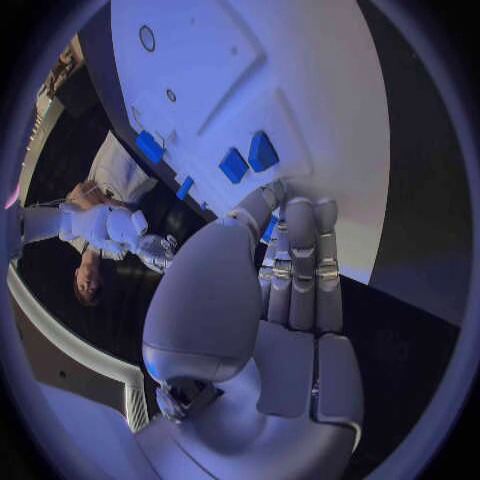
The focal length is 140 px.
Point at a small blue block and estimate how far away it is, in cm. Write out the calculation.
Position in the image: (262, 155)
Edge pixels: (253, 139), (267, 167)
Apparent size = sqrt((267 - 253)^2 + (167 - 139)^2) = 31 px
Real size ≈ 1.8 cm
Distance = focal length * real size / apparent size = 140 * 1.8 / 31 = 8.1 cm
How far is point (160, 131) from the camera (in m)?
0.136
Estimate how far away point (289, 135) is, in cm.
7.1
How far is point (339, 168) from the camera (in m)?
0.068
